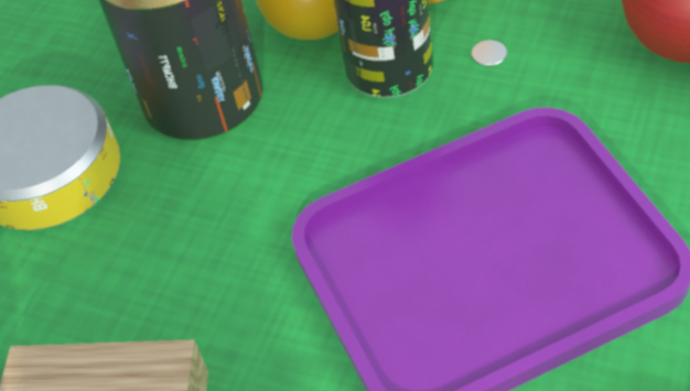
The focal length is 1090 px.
**Question:** From this vantage point, how far off is the block at (x=104, y=387), in millimetres?
**Answer:** 507mm.

**Question:** How much distance separates the camera from the coin at (x=488, y=53), in millimetres?
**Answer:** 652mm.

**Question:** Does pixel (x=214, y=91) or pixel (x=686, y=279) sit farther from the camera?
**Answer:** Pixel (x=214, y=91).

**Question:** What's the camera's distance to the can at (x=180, y=25), in millimetres?
**Answer:** 566mm.

**Question:** distance camera pixel (x=477, y=271)
Use millimetres.
**Answer:** 554mm.

**Question:** Can you measure the block at (x=104, y=387) to the coin at (x=488, y=53), in millimetres?
**Answer:** 300mm.

**Question:** How far from the camera would you say pixel (x=419, y=307) is, in millimetres?
**Answer:** 545mm.

